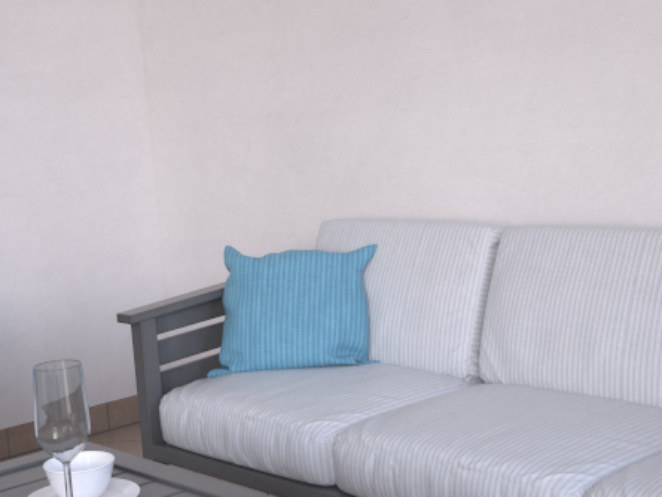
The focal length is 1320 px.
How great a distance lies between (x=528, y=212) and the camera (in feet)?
11.6

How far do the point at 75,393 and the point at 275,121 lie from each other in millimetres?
2243

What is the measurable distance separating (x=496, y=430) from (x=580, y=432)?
0.56ft

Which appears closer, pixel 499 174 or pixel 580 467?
pixel 580 467

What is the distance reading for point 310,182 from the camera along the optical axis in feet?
13.6

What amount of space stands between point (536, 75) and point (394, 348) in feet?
2.62

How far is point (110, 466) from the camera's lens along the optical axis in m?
2.29

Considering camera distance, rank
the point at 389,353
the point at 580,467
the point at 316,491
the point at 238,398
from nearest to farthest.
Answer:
the point at 580,467 < the point at 316,491 < the point at 238,398 < the point at 389,353

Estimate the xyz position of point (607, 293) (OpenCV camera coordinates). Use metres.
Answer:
(0.62, 0.10, 3.06)

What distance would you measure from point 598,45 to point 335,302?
95 centimetres

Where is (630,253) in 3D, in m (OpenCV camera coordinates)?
(0.67, 0.01, 3.06)

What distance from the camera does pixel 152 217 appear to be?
15.6 feet

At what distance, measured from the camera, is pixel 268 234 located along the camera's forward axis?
4327 millimetres

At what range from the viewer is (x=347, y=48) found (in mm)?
3926

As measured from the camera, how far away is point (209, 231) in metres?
4.57

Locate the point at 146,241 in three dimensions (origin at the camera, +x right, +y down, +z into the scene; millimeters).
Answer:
(-668, -23, 4754)

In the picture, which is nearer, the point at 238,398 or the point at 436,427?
the point at 436,427

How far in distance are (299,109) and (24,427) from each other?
1440mm

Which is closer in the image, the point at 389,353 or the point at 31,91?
the point at 389,353

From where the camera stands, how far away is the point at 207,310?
3.68 m

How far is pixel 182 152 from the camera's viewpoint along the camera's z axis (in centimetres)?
461

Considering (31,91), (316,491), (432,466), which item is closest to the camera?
(432,466)

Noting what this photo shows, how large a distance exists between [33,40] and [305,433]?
1.99m
